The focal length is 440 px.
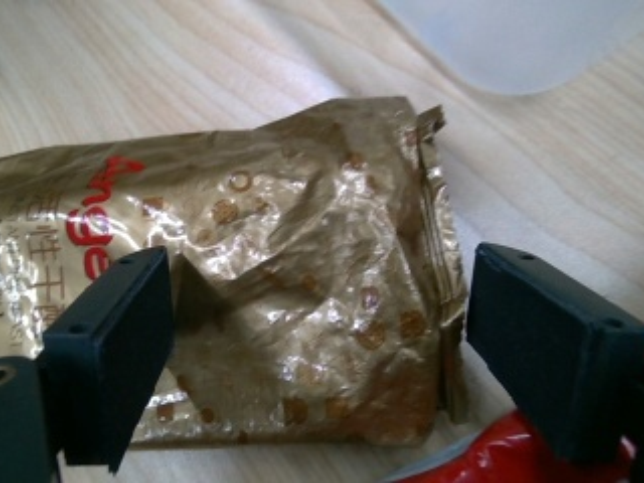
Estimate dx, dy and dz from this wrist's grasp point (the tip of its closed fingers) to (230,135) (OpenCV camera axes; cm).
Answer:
(-2.5, -3.7, 1.2)

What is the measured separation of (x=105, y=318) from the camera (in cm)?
6.1

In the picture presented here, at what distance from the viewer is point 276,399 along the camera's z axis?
0.314 ft

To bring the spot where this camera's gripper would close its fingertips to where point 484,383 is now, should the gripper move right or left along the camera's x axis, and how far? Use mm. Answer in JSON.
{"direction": "right", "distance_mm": 42}

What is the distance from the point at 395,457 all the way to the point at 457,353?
3.2cm

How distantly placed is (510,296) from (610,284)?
5.8cm

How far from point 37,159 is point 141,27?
0.07 m

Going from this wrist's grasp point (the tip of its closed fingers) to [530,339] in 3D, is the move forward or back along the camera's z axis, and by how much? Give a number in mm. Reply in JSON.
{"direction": "back", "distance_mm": 38}

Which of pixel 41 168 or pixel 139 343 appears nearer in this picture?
pixel 139 343

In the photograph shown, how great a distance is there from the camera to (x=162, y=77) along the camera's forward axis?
149mm

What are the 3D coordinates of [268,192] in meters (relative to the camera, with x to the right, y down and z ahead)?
(-0.013, -0.012, 0.103)

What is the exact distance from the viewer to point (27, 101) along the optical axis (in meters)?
0.15

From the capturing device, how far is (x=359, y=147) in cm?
10.7

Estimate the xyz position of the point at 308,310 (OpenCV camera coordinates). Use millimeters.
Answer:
(-3, 15, 96)

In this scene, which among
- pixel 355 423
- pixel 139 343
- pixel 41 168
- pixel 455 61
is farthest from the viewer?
pixel 455 61

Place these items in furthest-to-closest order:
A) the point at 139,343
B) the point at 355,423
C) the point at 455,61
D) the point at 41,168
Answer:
the point at 455,61 → the point at 41,168 → the point at 355,423 → the point at 139,343

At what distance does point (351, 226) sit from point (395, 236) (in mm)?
10

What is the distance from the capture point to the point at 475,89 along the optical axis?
0.462 ft

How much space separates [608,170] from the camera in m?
0.13

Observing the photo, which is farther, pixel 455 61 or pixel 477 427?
pixel 455 61

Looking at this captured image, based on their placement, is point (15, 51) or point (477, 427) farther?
point (15, 51)

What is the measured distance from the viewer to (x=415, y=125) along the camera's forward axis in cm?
11.2

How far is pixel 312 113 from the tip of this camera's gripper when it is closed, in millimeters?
44

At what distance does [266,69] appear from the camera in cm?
14.7

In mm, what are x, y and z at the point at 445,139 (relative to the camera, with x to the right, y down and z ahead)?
(37, -31, 136)

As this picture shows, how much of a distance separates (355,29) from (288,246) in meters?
0.09

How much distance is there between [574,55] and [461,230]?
0.07 meters
